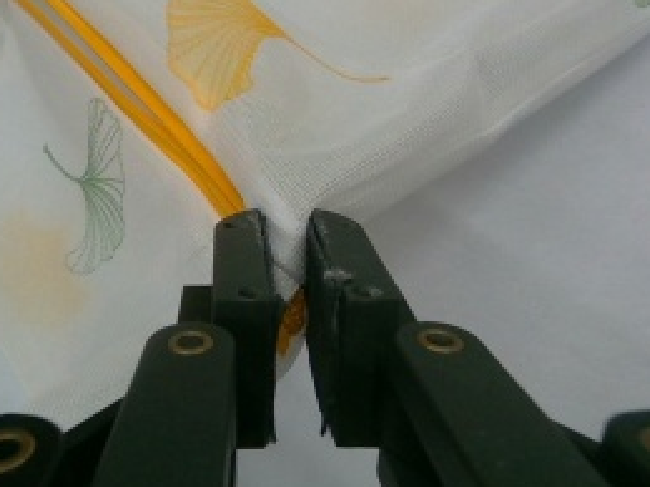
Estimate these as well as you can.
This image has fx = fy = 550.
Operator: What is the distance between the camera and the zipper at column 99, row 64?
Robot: 17.3 cm.
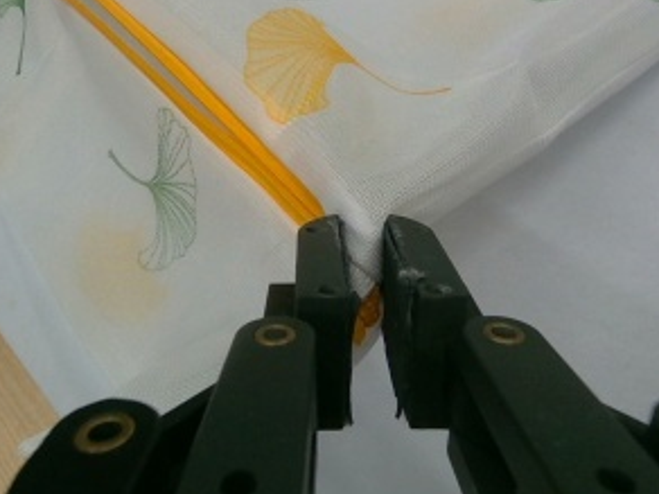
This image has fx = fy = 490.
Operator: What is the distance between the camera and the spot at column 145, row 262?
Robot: 18.1 cm.
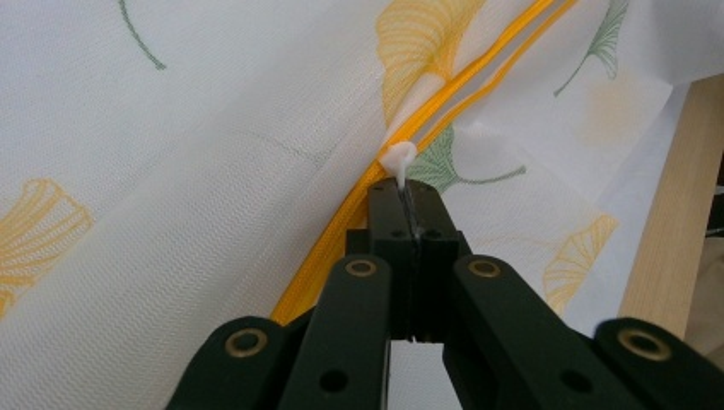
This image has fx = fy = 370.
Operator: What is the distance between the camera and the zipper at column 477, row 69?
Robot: 14.9 cm.
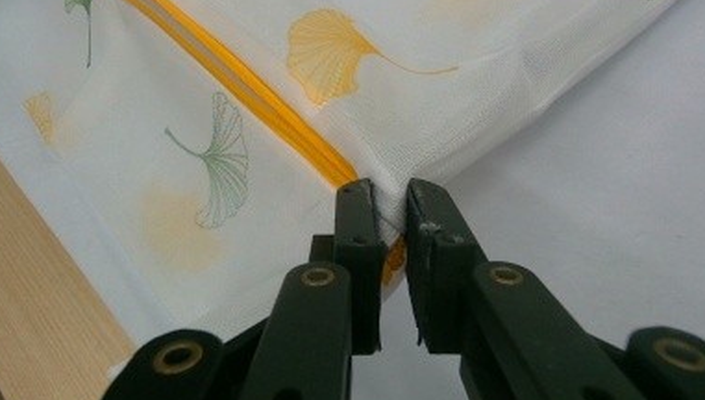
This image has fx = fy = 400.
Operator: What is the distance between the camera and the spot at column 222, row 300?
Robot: 16.6 cm.
